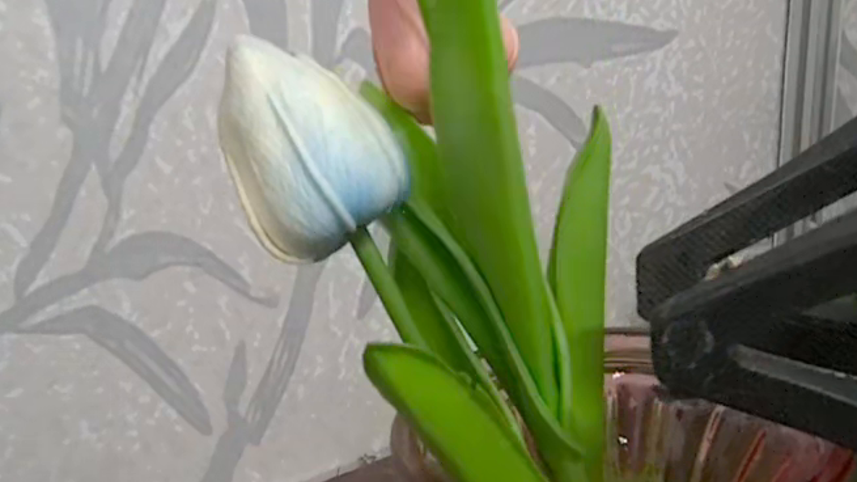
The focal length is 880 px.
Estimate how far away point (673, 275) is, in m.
0.192
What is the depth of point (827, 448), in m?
0.173
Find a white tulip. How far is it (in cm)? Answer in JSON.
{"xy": [317, 159], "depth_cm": 17.5}
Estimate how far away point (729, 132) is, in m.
0.830
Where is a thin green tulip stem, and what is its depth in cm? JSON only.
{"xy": [369, 252], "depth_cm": 19.0}
